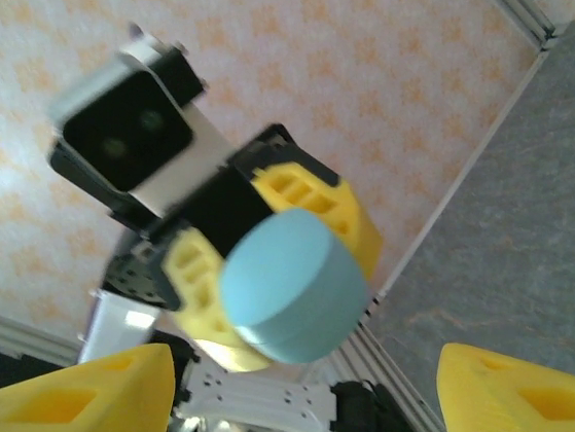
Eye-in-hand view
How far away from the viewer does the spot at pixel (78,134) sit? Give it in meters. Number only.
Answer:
0.151
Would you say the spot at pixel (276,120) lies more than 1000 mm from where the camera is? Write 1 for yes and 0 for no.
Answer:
0
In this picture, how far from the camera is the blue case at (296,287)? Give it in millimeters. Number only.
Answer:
106
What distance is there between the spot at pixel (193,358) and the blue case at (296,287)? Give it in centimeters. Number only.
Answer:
42.4
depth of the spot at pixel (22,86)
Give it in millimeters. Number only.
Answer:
637
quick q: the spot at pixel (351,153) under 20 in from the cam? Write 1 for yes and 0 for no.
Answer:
0
